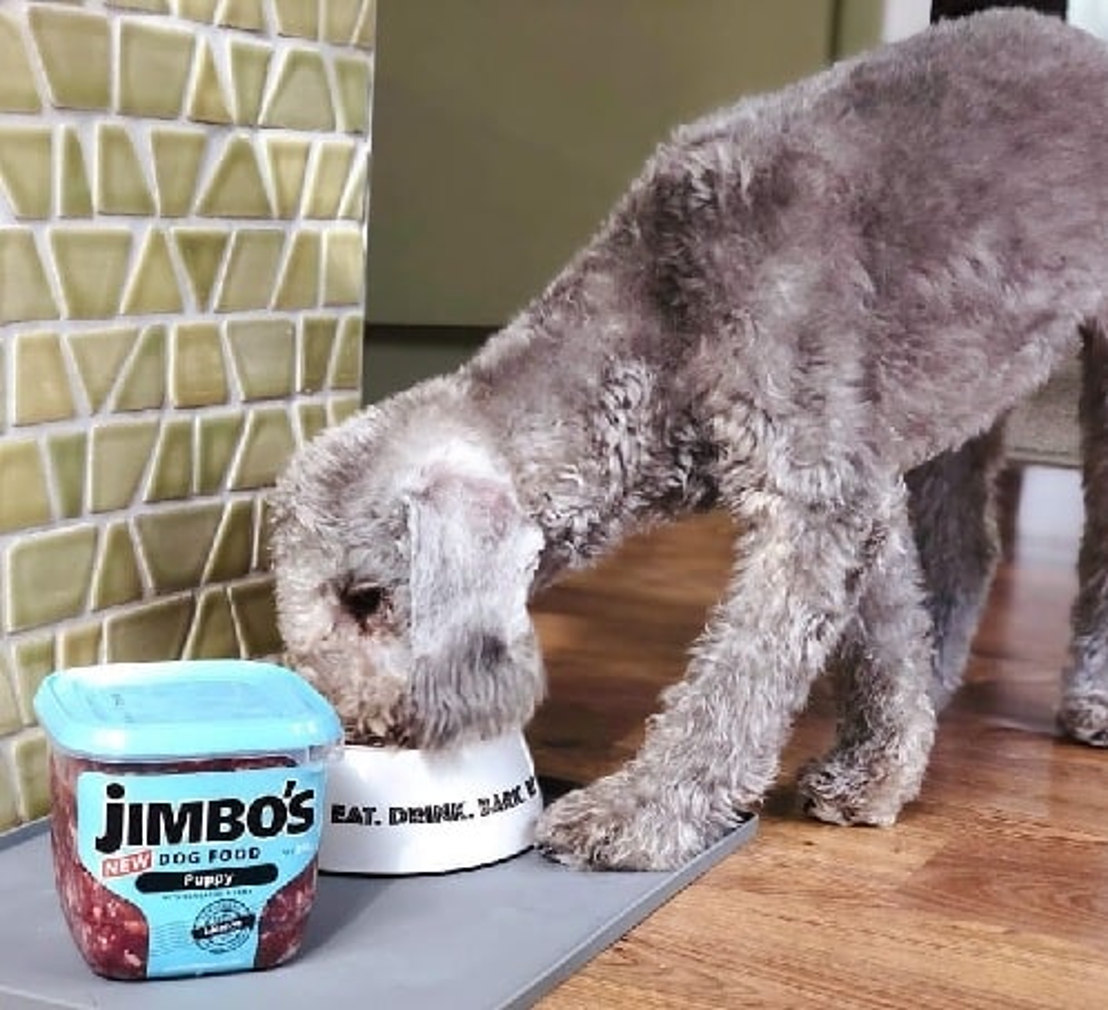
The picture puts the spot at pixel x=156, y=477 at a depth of 5 feet.
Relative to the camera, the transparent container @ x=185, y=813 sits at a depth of 4 feet.
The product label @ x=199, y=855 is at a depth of 4 feet.
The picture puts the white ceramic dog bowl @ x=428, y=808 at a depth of 4 feet.
